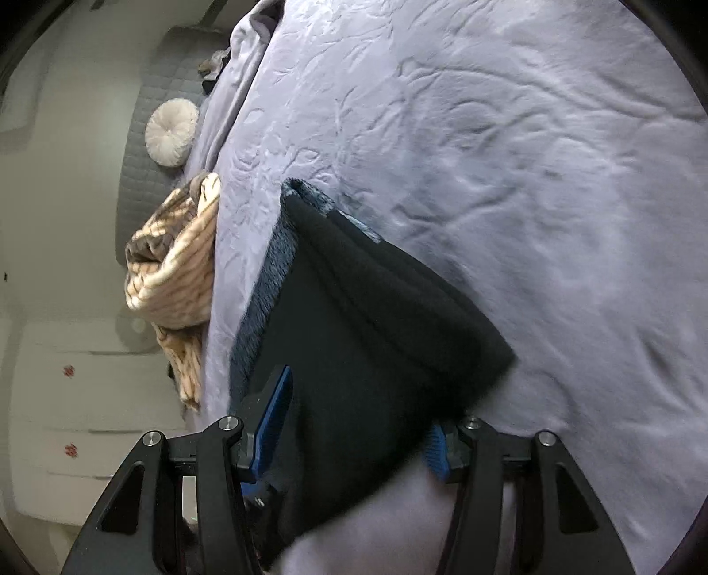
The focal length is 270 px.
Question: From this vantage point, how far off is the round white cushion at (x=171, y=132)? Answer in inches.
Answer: 37.3 inches

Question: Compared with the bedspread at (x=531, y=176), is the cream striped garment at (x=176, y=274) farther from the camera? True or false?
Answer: true

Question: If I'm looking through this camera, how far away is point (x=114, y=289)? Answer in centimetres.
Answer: 162.0 centimetres

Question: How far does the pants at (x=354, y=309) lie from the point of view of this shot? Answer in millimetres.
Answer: 110 millimetres

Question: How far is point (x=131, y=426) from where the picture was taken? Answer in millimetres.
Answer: 1438 millimetres

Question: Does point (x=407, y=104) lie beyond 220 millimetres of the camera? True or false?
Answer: false

